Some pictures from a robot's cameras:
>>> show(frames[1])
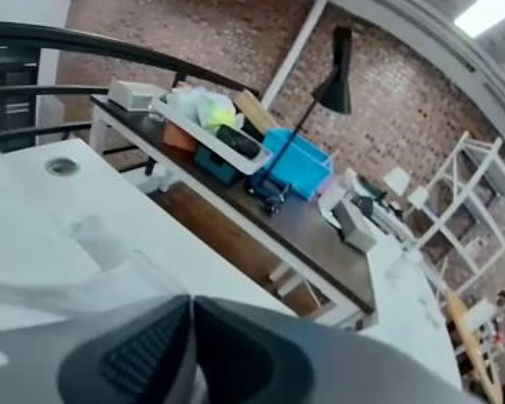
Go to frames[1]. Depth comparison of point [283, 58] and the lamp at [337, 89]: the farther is point [283, 58].
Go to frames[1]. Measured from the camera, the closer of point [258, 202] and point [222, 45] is point [258, 202].
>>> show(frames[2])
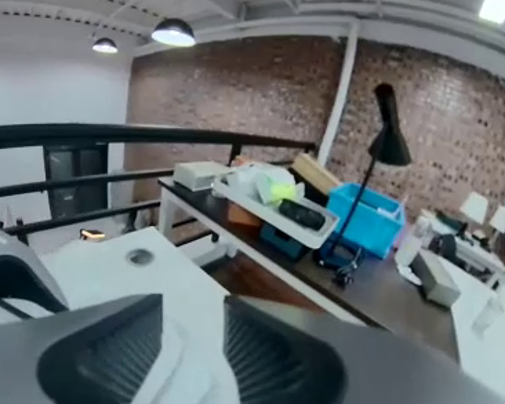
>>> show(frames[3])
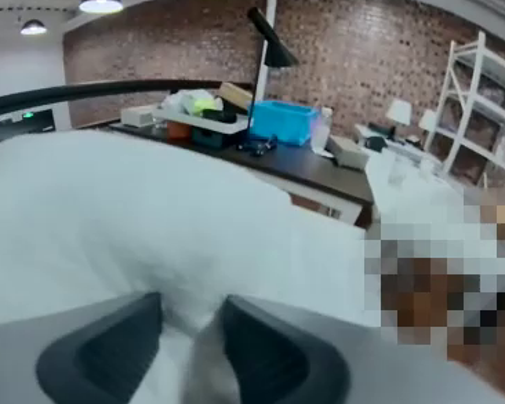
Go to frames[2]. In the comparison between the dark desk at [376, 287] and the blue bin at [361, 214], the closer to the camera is the dark desk.
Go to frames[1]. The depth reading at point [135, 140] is 0.6 m.
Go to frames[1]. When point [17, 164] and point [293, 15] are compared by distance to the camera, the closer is point [17, 164].
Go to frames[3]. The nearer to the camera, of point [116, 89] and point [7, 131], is point [116, 89].
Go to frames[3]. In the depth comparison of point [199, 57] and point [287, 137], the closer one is point [287, 137].
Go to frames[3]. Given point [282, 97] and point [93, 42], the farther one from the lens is point [93, 42].
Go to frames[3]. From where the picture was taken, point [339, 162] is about 0.8 m away.
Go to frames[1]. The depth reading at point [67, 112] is 3.7 m.
